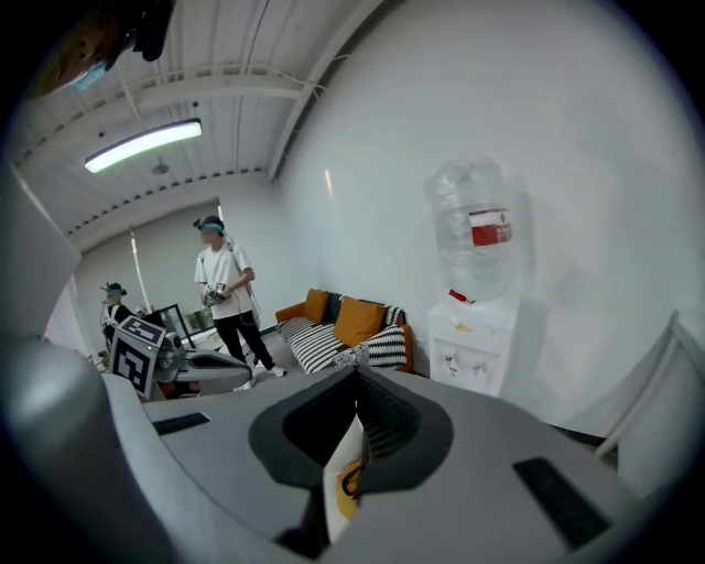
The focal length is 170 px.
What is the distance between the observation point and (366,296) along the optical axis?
138.5 cm

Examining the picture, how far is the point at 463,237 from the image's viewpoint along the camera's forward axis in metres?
0.431

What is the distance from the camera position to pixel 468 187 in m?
0.384

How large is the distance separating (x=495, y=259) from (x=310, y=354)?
1304 millimetres

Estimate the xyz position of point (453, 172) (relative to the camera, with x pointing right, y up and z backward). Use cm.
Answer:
(27.9, 32.7, -39.4)

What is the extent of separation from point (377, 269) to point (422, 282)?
0.369m

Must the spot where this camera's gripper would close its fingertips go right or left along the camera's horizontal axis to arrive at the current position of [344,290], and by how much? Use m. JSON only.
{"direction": "left", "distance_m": 0.129}

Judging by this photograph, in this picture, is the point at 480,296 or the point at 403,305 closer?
the point at 480,296

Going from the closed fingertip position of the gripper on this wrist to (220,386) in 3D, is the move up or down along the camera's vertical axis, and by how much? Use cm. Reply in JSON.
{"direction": "down", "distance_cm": 8.2}

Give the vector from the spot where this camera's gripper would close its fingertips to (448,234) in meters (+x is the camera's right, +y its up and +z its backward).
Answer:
(0.292, 0.210, -0.365)

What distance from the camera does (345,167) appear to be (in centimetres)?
112.1

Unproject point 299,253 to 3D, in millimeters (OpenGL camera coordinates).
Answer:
(-890, 457, -2417)

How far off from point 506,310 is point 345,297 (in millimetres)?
1211

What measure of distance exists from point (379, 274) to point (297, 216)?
1.574m

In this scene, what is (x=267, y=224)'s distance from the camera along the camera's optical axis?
97.45 inches

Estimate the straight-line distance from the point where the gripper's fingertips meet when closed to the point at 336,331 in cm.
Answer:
131.7

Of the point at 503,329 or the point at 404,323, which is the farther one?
the point at 404,323

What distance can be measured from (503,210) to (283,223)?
9.590ft

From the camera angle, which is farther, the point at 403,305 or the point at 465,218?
the point at 403,305

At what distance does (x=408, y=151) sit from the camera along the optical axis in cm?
71.4

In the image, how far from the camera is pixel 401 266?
3.293ft

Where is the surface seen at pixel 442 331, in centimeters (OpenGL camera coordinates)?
(29.8, -16.6, -54.0)

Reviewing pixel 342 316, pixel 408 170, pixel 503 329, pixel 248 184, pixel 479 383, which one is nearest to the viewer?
pixel 503 329

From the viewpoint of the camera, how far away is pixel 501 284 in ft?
1.409

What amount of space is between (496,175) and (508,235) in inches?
7.13

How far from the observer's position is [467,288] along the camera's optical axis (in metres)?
0.478

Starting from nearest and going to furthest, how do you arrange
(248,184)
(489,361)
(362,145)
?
(489,361) → (362,145) → (248,184)
